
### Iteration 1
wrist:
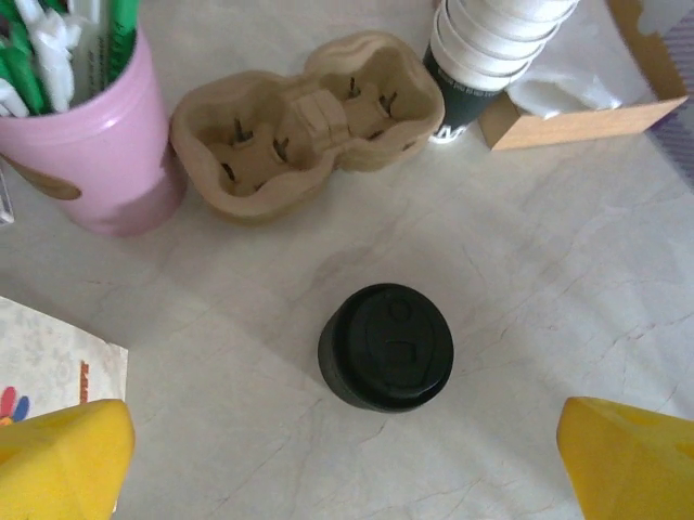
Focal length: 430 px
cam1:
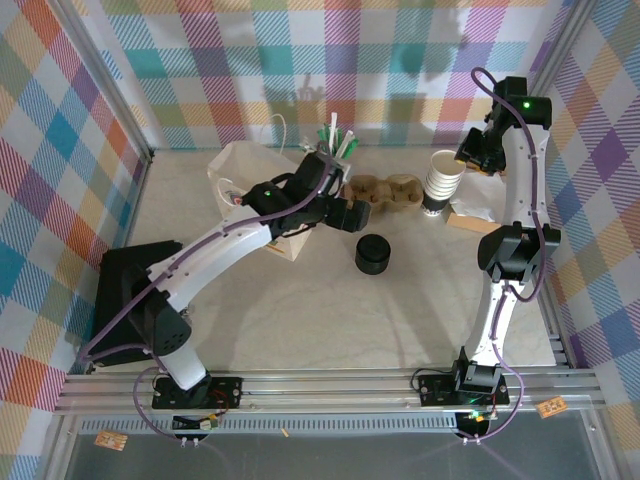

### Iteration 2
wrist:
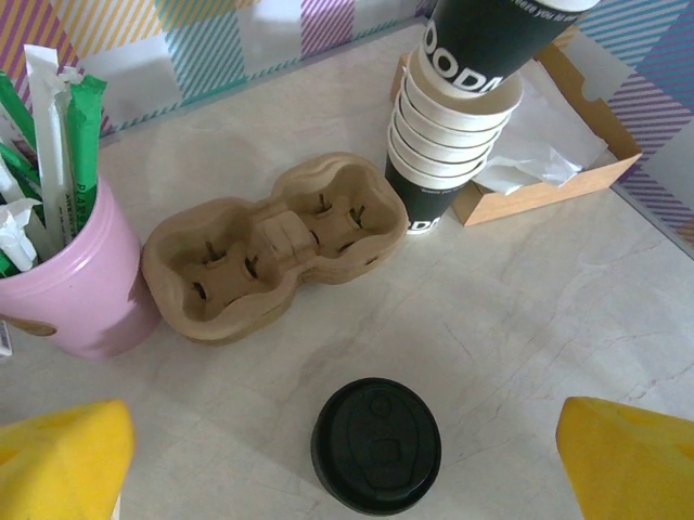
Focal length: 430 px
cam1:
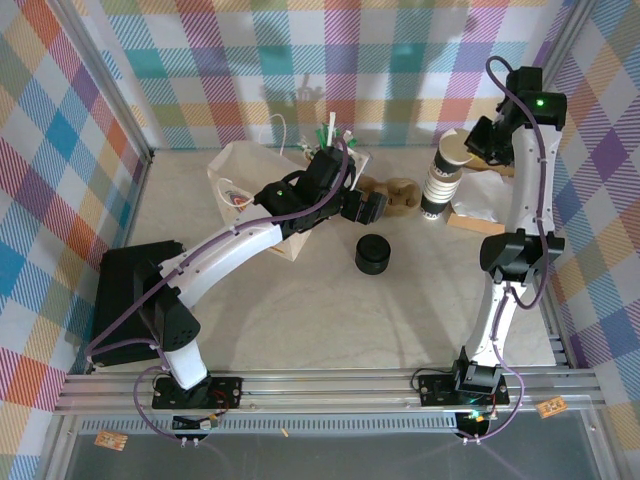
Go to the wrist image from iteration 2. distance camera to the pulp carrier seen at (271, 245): 14 inches
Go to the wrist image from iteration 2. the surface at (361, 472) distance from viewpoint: 11 inches

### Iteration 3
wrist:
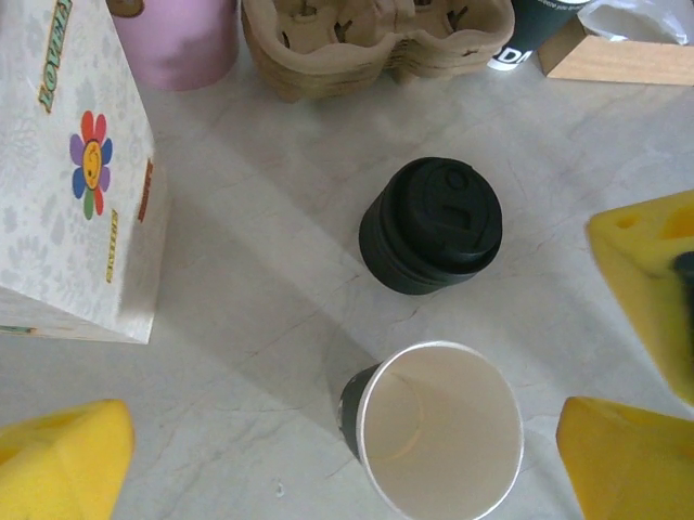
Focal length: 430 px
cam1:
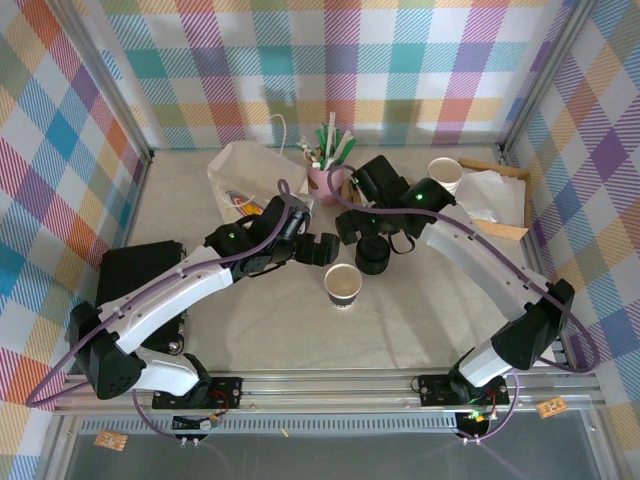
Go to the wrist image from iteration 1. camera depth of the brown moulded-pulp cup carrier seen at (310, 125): 13 inches
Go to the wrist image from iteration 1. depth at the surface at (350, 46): 14 inches
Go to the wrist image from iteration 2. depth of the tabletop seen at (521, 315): 17 inches
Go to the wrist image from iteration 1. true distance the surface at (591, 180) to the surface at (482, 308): 8 inches
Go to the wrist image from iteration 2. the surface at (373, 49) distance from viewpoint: 23 inches
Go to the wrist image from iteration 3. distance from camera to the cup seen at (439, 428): 11 inches
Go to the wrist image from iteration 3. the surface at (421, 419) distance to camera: 12 inches
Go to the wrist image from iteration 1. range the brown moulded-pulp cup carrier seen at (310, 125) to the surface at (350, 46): 3 inches
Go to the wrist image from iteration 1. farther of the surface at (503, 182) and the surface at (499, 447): The surface at (503, 182)
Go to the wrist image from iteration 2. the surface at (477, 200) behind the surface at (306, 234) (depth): 3 inches
